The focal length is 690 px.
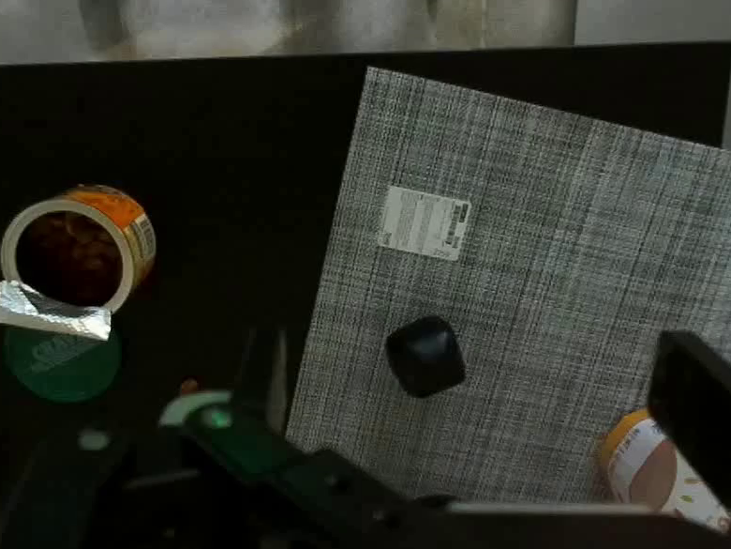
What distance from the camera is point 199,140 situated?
48.2 centimetres

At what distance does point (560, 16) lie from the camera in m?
1.236

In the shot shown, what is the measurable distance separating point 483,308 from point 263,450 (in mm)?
434

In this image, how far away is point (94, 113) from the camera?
1.560ft

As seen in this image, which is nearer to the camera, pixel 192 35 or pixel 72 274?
pixel 72 274

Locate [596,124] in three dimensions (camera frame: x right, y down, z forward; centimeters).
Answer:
(16.1, -10.5, 48.8)

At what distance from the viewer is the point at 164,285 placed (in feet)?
1.684

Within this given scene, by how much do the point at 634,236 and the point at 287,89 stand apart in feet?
0.894

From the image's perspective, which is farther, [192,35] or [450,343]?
[192,35]

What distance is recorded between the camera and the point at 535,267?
518mm

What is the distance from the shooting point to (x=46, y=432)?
54.8 centimetres

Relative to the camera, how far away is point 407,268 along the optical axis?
514 mm

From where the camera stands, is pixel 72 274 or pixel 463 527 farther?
pixel 72 274

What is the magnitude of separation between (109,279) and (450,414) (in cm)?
28.0

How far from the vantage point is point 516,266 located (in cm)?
51.7

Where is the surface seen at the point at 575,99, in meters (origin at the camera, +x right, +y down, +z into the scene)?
(0.145, -0.121, 0.484)

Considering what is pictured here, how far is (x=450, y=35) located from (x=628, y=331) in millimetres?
834

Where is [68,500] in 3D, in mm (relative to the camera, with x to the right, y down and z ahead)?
(-41, 31, 92)

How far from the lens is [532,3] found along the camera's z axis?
1.227m

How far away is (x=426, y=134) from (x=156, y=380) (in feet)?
0.921

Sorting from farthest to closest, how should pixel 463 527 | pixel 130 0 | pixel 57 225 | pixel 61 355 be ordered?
pixel 130 0 > pixel 61 355 > pixel 57 225 > pixel 463 527

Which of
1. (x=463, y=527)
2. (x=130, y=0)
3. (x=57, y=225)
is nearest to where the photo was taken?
(x=463, y=527)

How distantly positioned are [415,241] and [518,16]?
871 mm
